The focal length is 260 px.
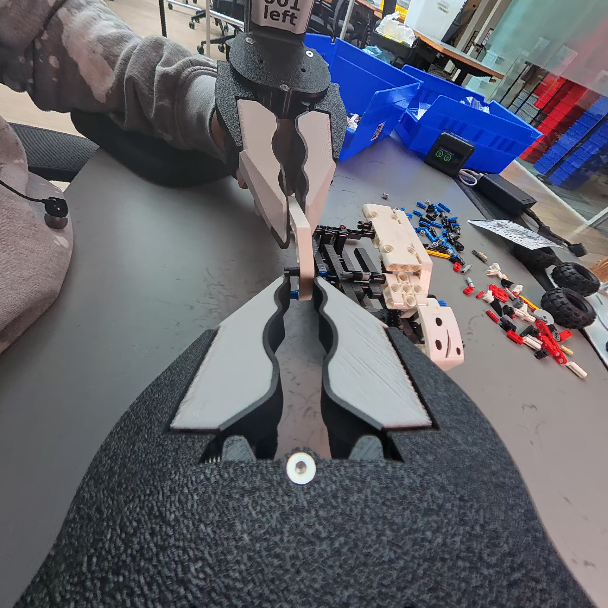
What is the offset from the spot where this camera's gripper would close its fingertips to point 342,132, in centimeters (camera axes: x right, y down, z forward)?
(2.7, -10.9, 3.1)

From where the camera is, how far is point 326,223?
313 mm

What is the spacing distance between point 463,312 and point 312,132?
0.24 m

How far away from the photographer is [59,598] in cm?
3.8

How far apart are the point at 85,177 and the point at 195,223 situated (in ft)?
0.37

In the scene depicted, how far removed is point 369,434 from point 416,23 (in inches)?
191.31

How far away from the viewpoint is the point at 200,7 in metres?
3.36

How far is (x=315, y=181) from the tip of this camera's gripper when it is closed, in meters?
0.07

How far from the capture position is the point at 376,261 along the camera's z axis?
293 millimetres

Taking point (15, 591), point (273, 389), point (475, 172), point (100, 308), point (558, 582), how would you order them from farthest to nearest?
point (475, 172) → point (100, 308) → point (15, 591) → point (273, 389) → point (558, 582)

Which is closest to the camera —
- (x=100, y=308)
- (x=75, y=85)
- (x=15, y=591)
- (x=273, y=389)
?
(x=273, y=389)

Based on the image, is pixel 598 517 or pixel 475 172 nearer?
pixel 598 517

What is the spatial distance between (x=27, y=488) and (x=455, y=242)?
1.514ft

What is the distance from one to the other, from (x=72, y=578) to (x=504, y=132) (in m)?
0.82

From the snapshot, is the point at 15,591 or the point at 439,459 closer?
the point at 439,459

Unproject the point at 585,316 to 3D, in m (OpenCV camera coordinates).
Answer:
(0.333, 0.014, 0.302)

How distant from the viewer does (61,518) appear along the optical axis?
0.12 metres

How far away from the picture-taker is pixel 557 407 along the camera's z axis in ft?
0.79

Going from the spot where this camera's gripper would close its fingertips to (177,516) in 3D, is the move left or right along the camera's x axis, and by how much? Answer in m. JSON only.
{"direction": "left", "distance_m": 0.022}

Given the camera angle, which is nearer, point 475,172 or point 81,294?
point 81,294

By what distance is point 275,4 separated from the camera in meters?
0.17

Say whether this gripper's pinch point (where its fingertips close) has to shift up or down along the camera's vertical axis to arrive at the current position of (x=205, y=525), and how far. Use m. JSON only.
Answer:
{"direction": "down", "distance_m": 0.053}

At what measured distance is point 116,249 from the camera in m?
0.21

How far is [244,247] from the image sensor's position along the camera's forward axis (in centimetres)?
25.0

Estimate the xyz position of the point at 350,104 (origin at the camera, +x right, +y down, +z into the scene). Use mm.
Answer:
(108, -466, 595)

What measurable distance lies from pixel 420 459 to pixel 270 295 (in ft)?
0.26

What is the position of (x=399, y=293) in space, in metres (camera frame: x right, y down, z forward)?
(0.056, -0.006, 0.150)
